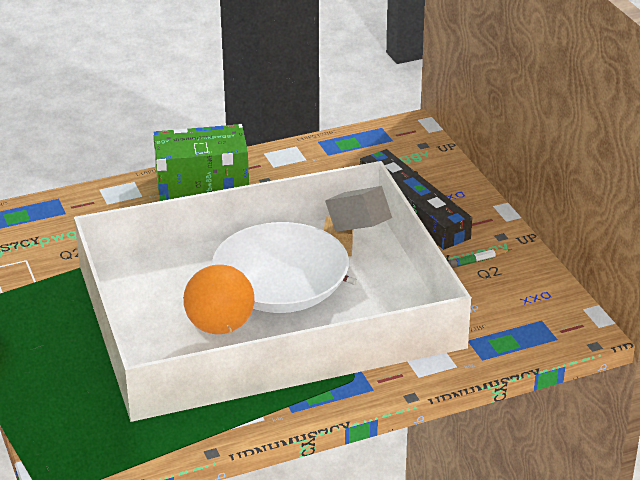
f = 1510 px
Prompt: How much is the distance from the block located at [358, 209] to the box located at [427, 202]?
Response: Approximately 0.14 meters.

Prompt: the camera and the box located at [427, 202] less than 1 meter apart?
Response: Nope.

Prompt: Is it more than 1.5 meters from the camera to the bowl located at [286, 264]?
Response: Yep.

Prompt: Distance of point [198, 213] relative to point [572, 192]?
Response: Approximately 0.46 meters.

